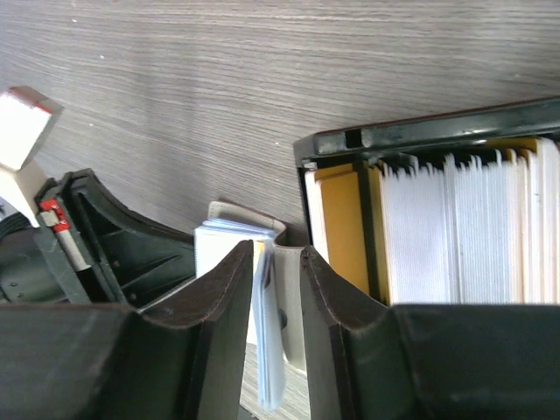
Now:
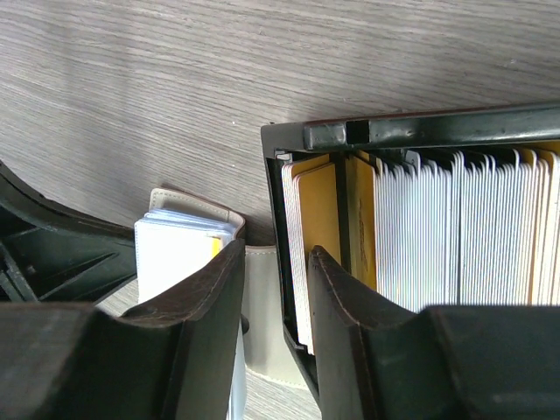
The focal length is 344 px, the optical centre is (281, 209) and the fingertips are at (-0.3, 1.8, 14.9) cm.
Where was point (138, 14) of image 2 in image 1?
[202, 61]
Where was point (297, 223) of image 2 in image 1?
[320, 224]
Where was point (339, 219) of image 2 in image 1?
[363, 221]
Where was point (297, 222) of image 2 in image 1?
[320, 223]
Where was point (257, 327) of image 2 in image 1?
[294, 323]
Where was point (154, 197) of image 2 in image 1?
[211, 209]
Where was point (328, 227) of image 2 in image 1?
[352, 228]
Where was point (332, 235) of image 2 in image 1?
[357, 236]
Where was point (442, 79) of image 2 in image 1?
[453, 95]
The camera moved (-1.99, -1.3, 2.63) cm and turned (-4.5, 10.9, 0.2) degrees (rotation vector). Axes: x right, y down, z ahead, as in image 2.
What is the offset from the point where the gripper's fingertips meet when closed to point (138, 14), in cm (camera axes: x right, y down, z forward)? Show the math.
Match in image 1: (202, 61)
Lens distortion: small, but the parallax is too slight for a reliable depth
Depth by eye ≈ 20.8 cm
Right of the camera ≈ -8.7 cm
Down from the camera ≈ -12.0 cm
Offset = (right, down, depth) − fingertips = (-8.7, -12.0, 20.8) − (-0.3, 1.8, 14.9) = (-8.4, -13.8, 5.9) cm
Would closing now pinch that exact spot? no
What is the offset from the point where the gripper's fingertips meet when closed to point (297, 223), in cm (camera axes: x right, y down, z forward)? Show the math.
Match in image 1: (320, 224)
Lens distortion: small
Without the rotation = (320, 224) rotated by (4.5, -10.9, -0.2) degrees = (254, 197)
Parallax in x = 254 − 297 = -43 px
Pixels from centre = 254 − 281 = -27 px
Depth = (focal length × move right − pixels from centre × move ahead) / parallax = (344 × (-1.99) − (-27) × 2.63) / (-43) = (-684.56 − (-71.01)) / (-43) = -613.55 / (-43) = 14.3 cm
Right of the camera = (x − centre x) × depth / focal length = (297 − 281) × 14.3 / 344 = 0.7 cm
Down from the camera = (y − centre y) × depth / focal length = (223 − 209) × 14.3 / 344 = 0.6 cm
Offset = (right, down, depth) − fingertips = (0.7, 0.6, 14.3) − (-0.3, 1.8, 14.9) = (1.0, -1.2, -0.6) cm
Would closing now pinch that exact spot? maybe
